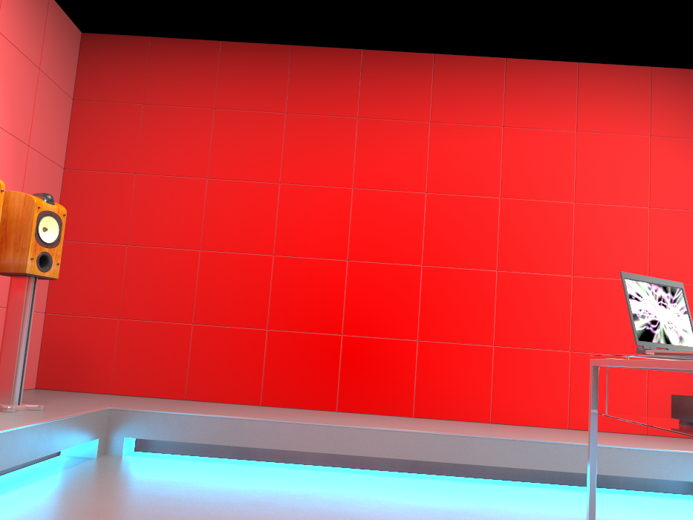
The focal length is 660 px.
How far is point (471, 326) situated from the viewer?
436 centimetres

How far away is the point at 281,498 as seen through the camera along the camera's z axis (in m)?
2.78

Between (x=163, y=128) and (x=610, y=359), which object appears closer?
(x=610, y=359)

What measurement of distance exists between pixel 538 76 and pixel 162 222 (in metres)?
2.78

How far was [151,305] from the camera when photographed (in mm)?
4390

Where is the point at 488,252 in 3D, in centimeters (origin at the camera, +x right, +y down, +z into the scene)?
(95, -5, 443)

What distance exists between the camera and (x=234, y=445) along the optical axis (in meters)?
3.48

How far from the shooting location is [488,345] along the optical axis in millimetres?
4339

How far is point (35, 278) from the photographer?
3197mm

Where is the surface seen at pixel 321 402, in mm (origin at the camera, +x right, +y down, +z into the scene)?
(-165, 930, 4292)

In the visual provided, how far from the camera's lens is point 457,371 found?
432cm

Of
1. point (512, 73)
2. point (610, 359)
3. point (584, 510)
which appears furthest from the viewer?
point (512, 73)

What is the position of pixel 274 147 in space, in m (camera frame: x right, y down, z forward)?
(-0.50, -0.77, 4.54)

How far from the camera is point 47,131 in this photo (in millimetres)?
4268

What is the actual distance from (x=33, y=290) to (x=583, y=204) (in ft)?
11.2

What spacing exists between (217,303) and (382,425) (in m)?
1.44

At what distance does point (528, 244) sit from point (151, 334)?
2.59 meters

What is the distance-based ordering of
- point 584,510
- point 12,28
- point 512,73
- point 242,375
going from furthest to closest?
point 512,73 → point 242,375 → point 12,28 → point 584,510

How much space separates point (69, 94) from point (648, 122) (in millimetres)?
3987

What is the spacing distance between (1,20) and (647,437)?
454 cm

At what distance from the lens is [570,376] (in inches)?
169

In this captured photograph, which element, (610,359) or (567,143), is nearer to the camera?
(610,359)
